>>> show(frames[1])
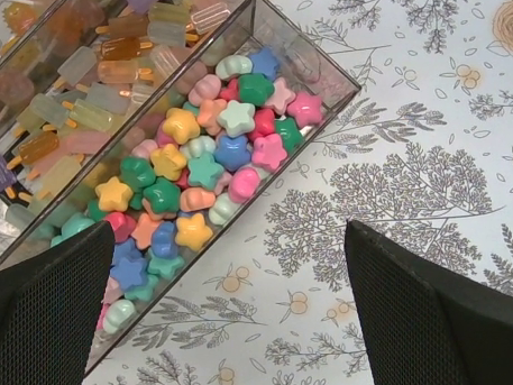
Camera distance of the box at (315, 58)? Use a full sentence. The depth of the box at (315, 58) is 24.3 centimetres.
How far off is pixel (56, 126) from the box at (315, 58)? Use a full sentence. The estimated distance from pixel (56, 126) to the box at (315, 58) is 17.6 centimetres.
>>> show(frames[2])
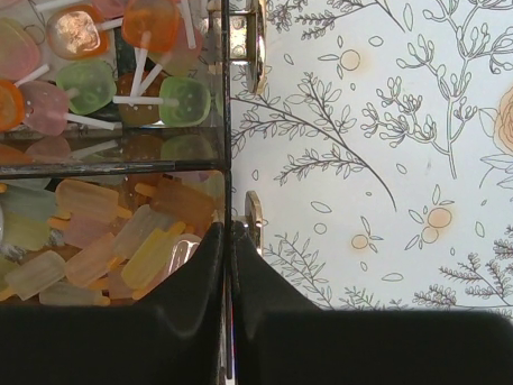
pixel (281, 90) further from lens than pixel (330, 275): no
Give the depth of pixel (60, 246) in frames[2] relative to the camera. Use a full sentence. The depth at pixel (60, 246) in frames[2] is 18.0 centimetres.
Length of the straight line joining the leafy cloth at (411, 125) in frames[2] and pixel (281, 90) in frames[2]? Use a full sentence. Between the leafy cloth at (411, 125) in frames[2] and pixel (281, 90) in frames[2], the distance is 6.5 centimetres.
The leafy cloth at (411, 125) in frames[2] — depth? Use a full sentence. The image puts the leafy cloth at (411, 125) in frames[2] at a depth of 21.0 centimetres.
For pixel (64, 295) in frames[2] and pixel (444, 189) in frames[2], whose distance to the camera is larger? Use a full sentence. When pixel (64, 295) in frames[2] and pixel (444, 189) in frames[2] are compared by camera distance, the farther is pixel (444, 189) in frames[2].
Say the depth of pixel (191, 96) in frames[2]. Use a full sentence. Relative to the camera, pixel (191, 96) in frames[2] sits at a depth of 17.3 centimetres.
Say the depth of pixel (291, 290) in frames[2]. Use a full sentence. Along the camera's viewing axis, pixel (291, 290) in frames[2] is 9.0 centimetres out.
